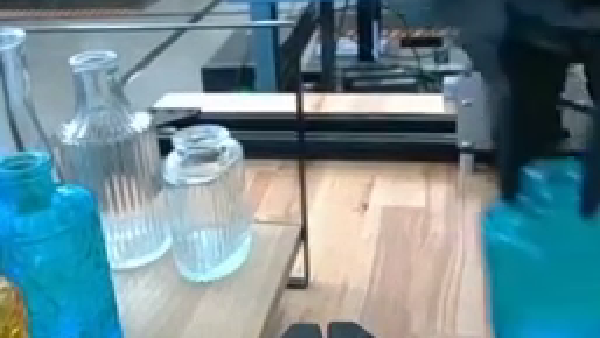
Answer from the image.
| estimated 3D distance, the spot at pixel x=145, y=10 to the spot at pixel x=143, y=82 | 48.8in |
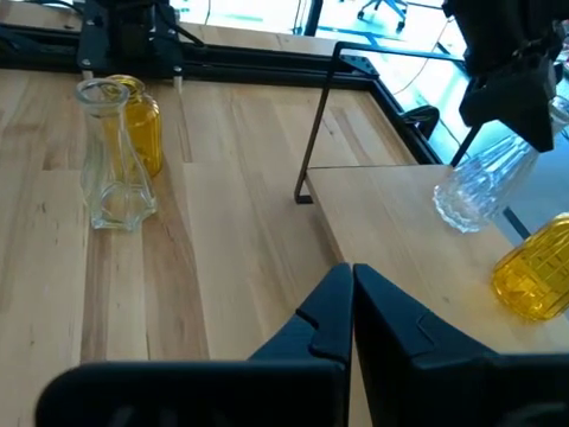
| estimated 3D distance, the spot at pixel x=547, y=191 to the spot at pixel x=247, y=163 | 88.9in |
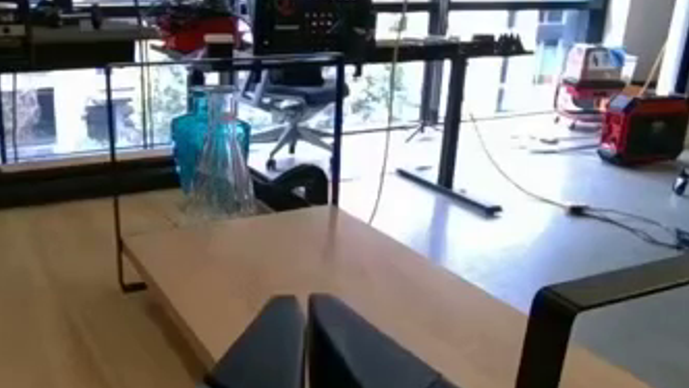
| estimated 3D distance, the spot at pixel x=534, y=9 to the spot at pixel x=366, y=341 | 198.4in |
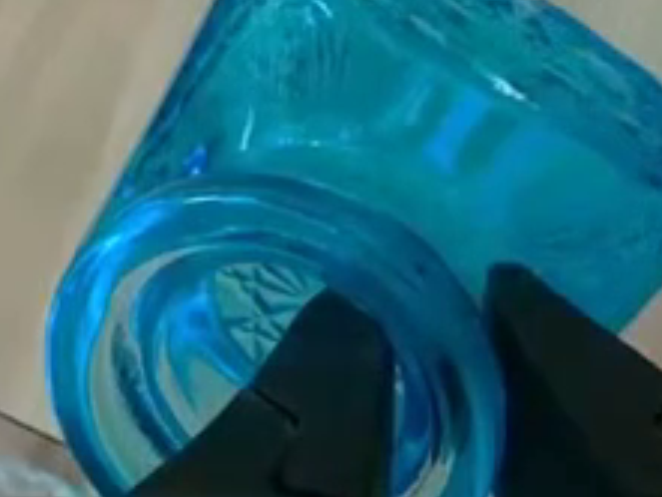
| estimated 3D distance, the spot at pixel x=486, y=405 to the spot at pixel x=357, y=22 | 1.7in |
